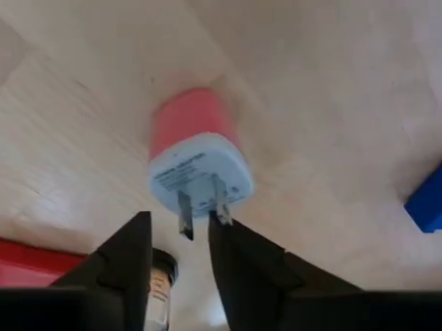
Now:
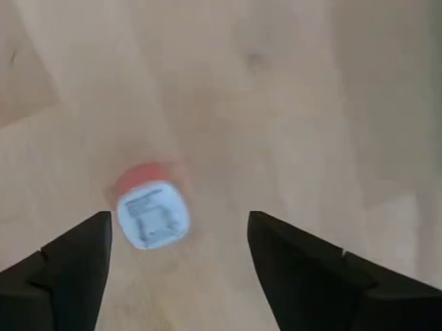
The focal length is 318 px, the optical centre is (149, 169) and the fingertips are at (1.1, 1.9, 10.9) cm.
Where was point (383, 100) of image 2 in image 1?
out of view
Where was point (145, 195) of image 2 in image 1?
[181, 163]
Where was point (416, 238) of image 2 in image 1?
out of view
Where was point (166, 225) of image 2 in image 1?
[218, 193]
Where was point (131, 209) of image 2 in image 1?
[165, 182]
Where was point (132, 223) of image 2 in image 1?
[170, 195]
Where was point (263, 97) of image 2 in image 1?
out of view
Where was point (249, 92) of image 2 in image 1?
out of view
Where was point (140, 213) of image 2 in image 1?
[178, 184]
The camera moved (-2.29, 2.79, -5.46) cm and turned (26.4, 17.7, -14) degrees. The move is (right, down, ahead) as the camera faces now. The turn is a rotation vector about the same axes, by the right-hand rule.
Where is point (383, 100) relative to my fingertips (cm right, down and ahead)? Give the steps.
Same point in image 1: out of view, so can't triangulate
Depth ≈ 17.5 cm
Right of the camera ≈ 13.1 cm
Down from the camera ≈ -3.9 cm
From the fingertips = (right, down, depth) - fingertips = (13.1, -3.9, 17.5) - (1.1, 1.9, 10.9) = (12.0, -5.8, 6.6) cm
If I closed now, would that point be between the fingertips? no
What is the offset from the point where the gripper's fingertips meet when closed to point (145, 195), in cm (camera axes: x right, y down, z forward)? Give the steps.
Same point in image 1: (181, 163)
Lens distortion: small
Without the rotation = (181, 163) rotated by (-26.4, -17.7, 14) degrees = (59, 317)
Shift in y = 317 - 195 = 122 px
Pixels from centre = 317 - 169 = 148 px
Depth = (focal length × move down - pixels from centre × move ahead) / shift = (318 × 2.79 - 148 × (-5.46)) / 122 = (887.22 - (-808.08)) / 122 = 1695.3 / 122 = 13.9 cm
Right of the camera = (x - centre x) × depth / focal length = (145 - 149) × 13.9 / 318 = -0.2 cm
Down from the camera = (y - centre y) × depth / focal length = (195 - 169) × 13.9 / 318 = 1.1 cm
From the fingertips = (right, down, depth) - fingertips = (-0.2, 1.1, 13.9) - (1.1, 1.9, 10.9) = (-1.3, -0.8, 3.0) cm
If I closed now, would that point be between the fingertips? no
